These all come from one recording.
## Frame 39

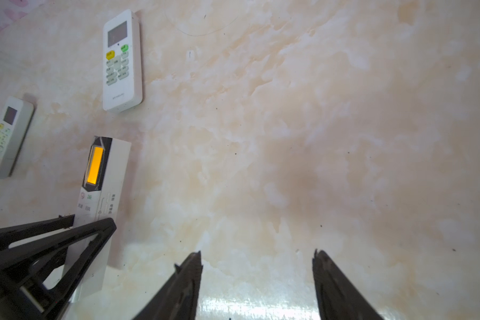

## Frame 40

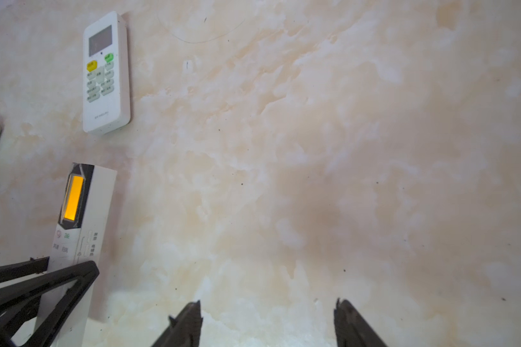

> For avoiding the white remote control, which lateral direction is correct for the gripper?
right
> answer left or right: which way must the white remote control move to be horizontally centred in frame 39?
right
